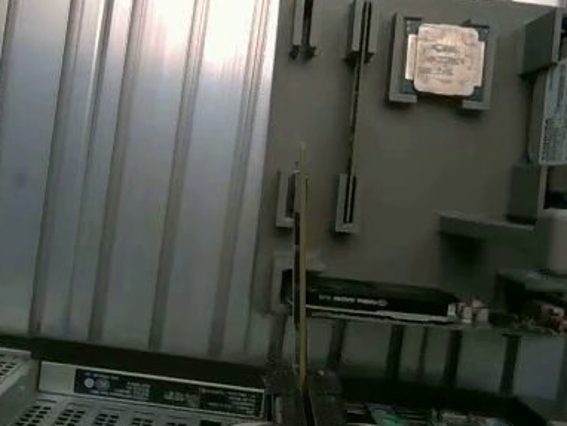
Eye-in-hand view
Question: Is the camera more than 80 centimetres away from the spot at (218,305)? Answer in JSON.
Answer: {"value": false}

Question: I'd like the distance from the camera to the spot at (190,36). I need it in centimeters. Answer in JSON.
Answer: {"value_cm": 37.5}

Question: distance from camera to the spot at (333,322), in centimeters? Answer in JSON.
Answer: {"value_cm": 39.0}

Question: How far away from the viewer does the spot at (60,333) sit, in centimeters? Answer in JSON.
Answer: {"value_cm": 37.3}

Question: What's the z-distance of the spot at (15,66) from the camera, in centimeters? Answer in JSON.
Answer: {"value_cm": 36.7}

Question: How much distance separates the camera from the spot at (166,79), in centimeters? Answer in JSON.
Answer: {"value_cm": 37.5}

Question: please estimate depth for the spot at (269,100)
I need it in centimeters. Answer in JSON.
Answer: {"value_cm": 38.0}

